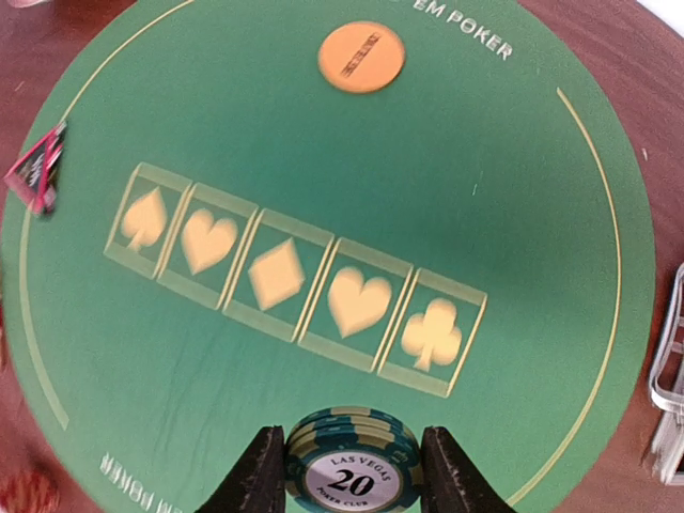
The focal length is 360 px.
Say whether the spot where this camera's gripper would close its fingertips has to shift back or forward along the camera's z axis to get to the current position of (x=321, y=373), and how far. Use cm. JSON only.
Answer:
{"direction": "forward", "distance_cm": 9.7}

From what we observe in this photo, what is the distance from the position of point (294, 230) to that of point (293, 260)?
16 millimetres

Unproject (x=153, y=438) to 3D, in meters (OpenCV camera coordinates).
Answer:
(-0.125, 0.119, 0.190)

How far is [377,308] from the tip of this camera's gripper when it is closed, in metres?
0.102

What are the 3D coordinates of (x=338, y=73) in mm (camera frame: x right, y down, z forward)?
(-5, -105, 193)

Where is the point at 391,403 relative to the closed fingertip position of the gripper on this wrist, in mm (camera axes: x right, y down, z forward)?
(23, 28, 95)

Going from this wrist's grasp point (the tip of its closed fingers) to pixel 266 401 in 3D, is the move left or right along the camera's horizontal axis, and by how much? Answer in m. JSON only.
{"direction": "left", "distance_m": 0.047}

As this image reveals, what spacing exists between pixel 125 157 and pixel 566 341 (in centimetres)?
29.6

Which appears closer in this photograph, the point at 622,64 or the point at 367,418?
the point at 367,418

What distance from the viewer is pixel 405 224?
0.625 ft

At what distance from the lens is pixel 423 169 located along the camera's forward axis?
0.191 metres

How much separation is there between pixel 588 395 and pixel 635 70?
0.243m

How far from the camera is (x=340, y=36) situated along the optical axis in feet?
0.639

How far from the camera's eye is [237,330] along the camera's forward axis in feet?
0.626

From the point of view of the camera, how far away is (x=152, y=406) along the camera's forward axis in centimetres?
19.1

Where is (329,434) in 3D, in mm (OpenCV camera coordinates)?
(-4, 45, 84)

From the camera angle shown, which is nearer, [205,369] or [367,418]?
[367,418]

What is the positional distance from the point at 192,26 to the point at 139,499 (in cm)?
33.5

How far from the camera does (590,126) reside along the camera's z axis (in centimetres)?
19.0

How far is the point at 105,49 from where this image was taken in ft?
0.659

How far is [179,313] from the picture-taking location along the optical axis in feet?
0.630

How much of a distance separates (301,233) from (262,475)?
0.136 meters

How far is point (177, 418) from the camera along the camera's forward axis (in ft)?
0.623

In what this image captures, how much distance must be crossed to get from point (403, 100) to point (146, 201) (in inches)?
6.41

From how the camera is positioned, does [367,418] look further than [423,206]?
No
